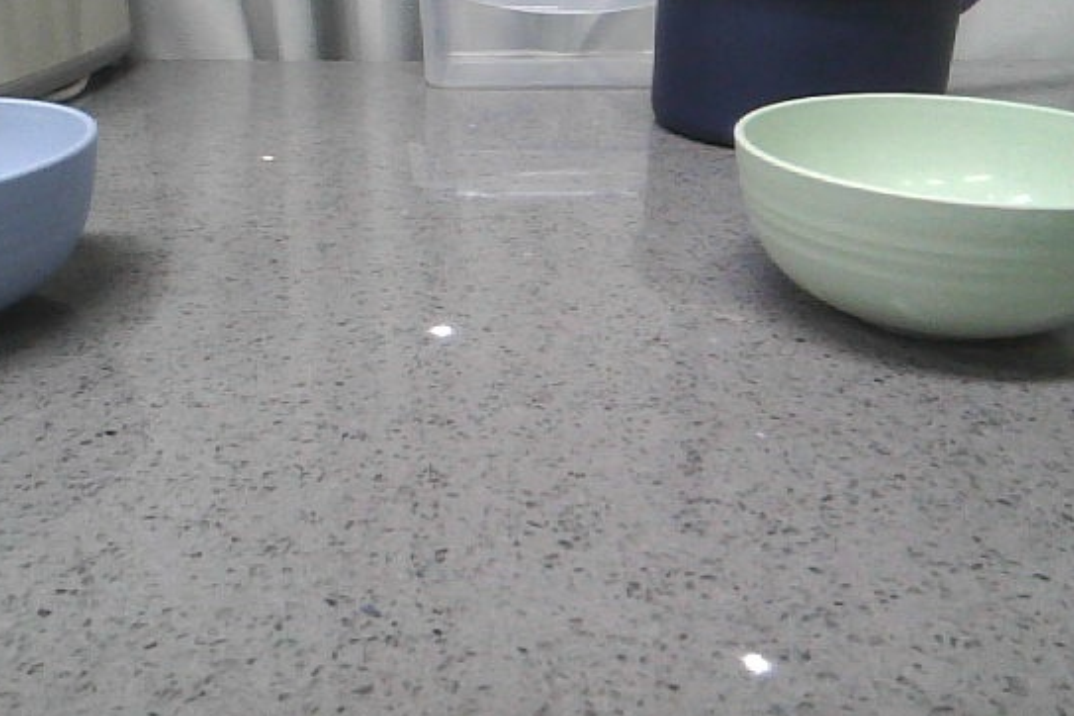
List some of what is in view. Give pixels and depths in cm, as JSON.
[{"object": "blue saucepan with handle", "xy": [782, 10], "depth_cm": 47.3}, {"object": "clear plastic food container", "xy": [552, 20], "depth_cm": 81.5}]
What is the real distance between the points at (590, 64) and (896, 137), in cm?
44.3
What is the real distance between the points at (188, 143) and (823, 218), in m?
0.607
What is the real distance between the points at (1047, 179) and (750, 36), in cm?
18.0
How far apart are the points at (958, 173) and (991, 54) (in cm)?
49.2
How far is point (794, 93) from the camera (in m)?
0.485
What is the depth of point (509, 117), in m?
0.653
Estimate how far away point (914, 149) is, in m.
0.372
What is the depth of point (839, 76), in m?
0.479
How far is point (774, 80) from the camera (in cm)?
48.4
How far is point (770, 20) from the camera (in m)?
0.477
